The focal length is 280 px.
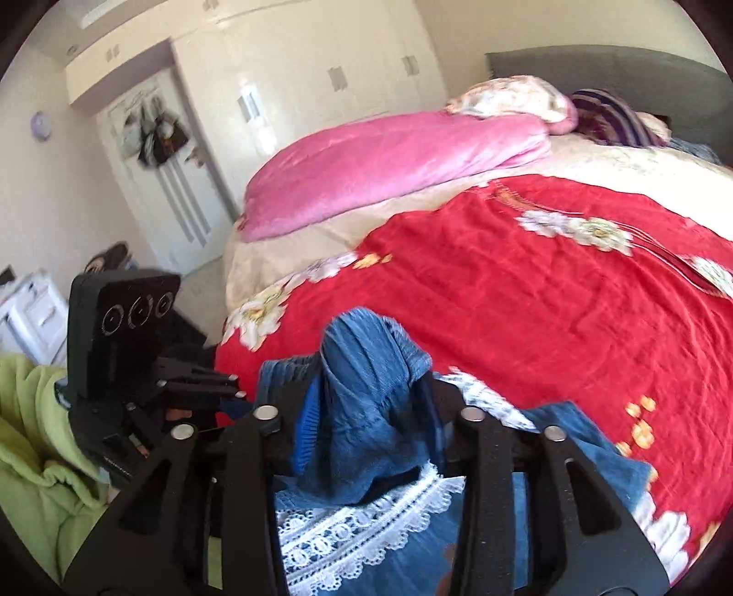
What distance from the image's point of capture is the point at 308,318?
0.366 meters

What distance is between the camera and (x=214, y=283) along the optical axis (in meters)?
2.226

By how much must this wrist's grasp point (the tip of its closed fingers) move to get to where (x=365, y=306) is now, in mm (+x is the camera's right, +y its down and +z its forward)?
(-2, -20, 227)

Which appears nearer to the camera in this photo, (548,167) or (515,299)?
(515,299)

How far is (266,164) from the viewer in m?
0.906

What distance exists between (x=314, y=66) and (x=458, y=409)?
2.574 m

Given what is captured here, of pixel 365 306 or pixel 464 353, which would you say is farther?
pixel 365 306

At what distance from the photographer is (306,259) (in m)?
0.547

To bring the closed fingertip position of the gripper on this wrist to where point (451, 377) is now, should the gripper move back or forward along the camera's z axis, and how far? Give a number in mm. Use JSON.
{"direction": "forward", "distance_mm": 52}

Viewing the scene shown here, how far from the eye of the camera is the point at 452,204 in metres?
0.524

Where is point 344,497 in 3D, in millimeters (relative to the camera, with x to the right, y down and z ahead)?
(-9, 88, 98)

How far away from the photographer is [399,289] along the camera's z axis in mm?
363

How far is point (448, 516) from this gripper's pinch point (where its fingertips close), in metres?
0.121

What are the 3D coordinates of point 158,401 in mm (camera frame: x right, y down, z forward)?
(-145, 76, 148)

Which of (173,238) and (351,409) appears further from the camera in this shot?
(173,238)

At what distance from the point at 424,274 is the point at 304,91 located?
2253 millimetres

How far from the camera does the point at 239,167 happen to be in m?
1.920

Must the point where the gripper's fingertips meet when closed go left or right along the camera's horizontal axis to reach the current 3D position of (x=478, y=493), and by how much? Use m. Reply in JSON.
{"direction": "right", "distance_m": 0.024}

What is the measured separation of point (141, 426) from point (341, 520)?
0.141 m

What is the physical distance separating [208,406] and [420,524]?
16.4cm

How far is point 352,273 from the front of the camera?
427 millimetres

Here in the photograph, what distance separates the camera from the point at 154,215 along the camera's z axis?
2.091 metres

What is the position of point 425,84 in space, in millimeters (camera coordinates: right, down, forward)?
(580, -2022, 2164)

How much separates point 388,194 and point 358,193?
7.9 cm

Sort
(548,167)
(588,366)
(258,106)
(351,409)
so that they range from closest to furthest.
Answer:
1. (351,409)
2. (588,366)
3. (548,167)
4. (258,106)

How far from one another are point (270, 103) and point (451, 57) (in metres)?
1.745

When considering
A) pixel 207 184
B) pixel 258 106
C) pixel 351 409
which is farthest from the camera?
pixel 207 184
